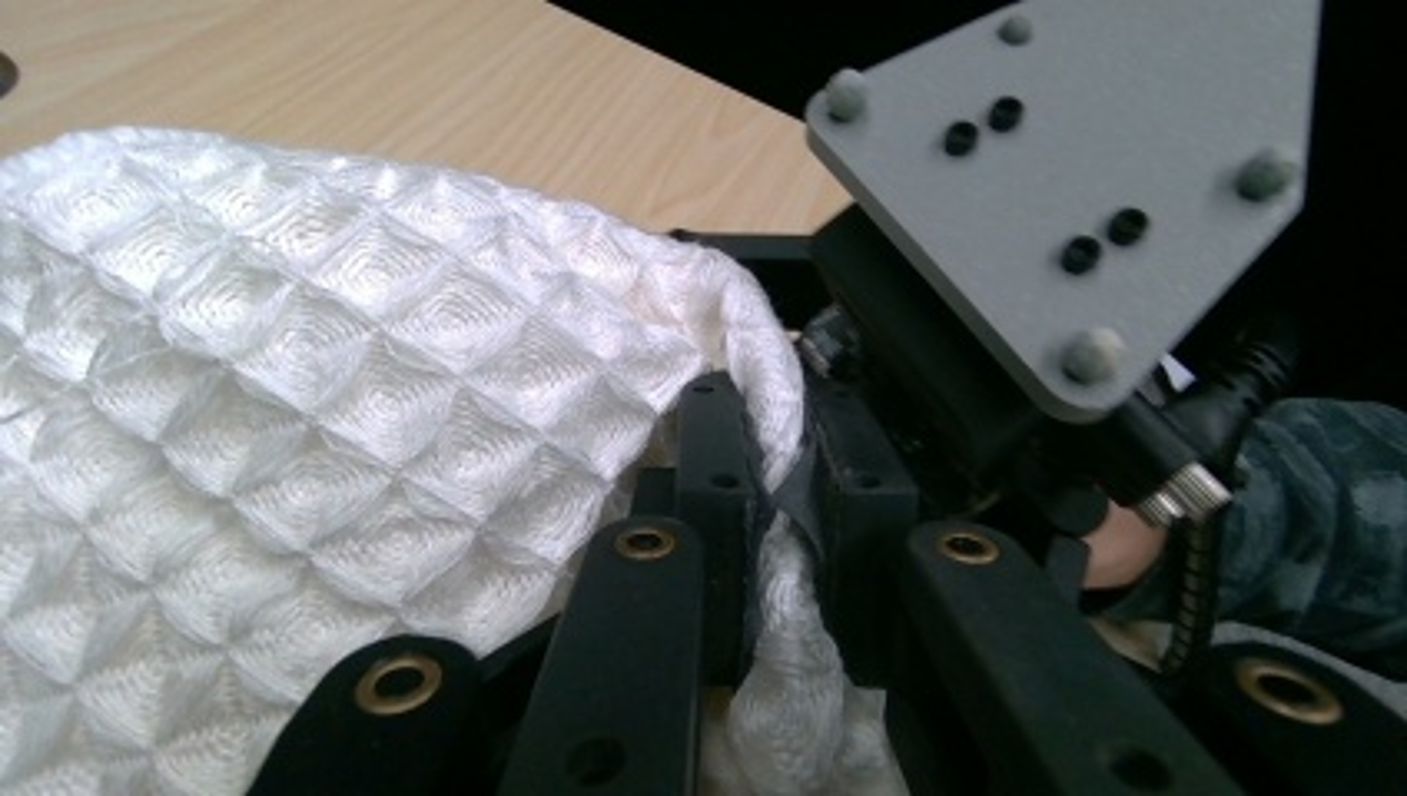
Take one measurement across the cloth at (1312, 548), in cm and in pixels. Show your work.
Real span: about 8.4 cm
Opposite edges: (1312, 399), (1312, 641)
Span in pixels = 641 - 399 = 242 px
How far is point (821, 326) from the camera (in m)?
0.139
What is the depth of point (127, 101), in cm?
29.1
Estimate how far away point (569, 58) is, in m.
0.405
